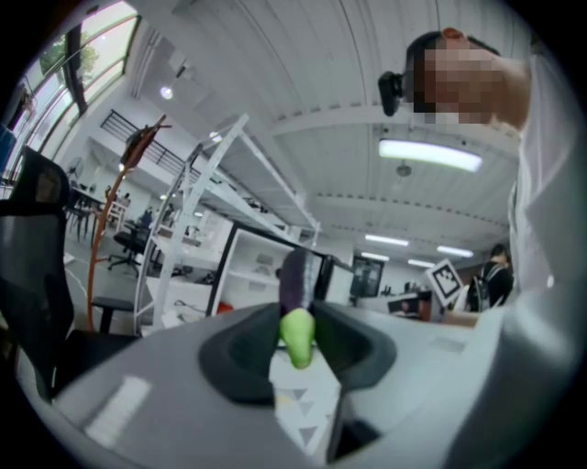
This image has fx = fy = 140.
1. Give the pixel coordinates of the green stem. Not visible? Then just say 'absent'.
column 298, row 336
